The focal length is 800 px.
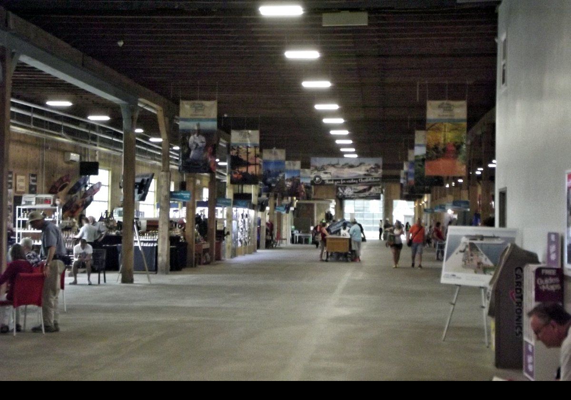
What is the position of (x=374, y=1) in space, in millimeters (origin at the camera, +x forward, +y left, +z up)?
(12281, -1375, 3054)

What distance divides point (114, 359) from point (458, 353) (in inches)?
163

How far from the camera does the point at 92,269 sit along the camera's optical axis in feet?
69.6

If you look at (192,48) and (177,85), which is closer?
(192,48)

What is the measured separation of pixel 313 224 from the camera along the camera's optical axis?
6319cm

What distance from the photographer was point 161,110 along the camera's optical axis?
72.5 ft

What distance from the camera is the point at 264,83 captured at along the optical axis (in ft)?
64.9

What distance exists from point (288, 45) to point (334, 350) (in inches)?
295

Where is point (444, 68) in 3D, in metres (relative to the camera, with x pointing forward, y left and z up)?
(17.80, -3.55, 2.93)

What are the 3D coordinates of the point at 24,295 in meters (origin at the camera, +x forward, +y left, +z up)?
(10.87, 3.55, -1.30)

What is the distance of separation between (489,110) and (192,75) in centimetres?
987

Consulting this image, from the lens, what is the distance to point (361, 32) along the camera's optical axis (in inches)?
573

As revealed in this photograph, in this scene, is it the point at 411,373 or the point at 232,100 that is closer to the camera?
the point at 411,373

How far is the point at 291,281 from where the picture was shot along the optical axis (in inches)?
806

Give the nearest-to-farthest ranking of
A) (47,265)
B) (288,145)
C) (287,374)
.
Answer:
(287,374) < (47,265) < (288,145)

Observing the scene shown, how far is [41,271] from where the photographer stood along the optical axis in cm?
1152

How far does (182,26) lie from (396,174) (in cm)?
4128

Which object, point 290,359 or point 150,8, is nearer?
point 290,359

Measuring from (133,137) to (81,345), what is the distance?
10.1 m

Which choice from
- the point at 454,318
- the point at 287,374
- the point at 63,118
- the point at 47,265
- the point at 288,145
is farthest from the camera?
the point at 288,145

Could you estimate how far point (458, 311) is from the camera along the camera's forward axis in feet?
46.6

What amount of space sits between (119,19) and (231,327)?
5724 mm

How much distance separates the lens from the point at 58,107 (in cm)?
2475
